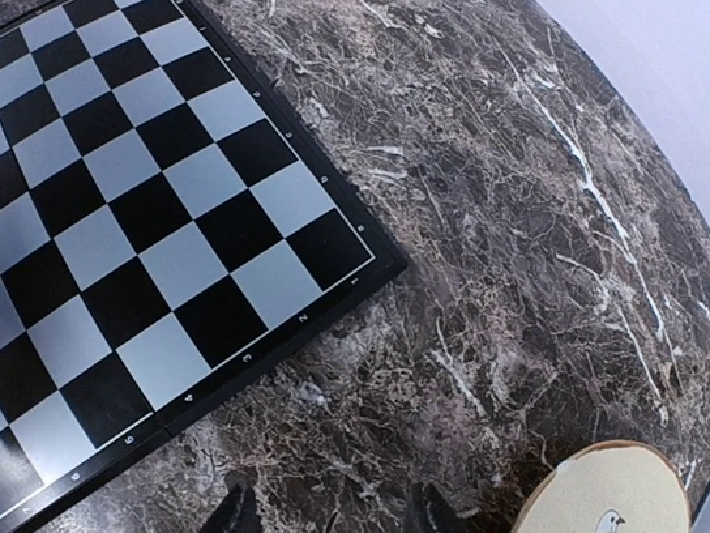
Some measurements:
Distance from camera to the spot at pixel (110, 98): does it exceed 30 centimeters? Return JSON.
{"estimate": false}

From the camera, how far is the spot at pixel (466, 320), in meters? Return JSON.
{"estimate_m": 0.25}

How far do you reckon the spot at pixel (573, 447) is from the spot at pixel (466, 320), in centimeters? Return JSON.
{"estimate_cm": 11}

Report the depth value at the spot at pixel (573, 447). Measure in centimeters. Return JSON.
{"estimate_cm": 25}

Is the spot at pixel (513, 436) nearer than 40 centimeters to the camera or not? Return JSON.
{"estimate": true}

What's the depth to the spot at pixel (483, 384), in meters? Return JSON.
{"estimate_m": 0.24}

